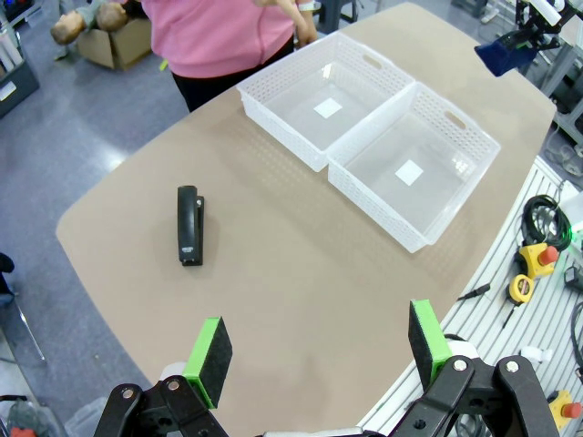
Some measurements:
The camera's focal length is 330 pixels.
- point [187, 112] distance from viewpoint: 178.9 cm
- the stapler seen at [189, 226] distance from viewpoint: 47.0 cm
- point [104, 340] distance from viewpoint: 124.0 cm
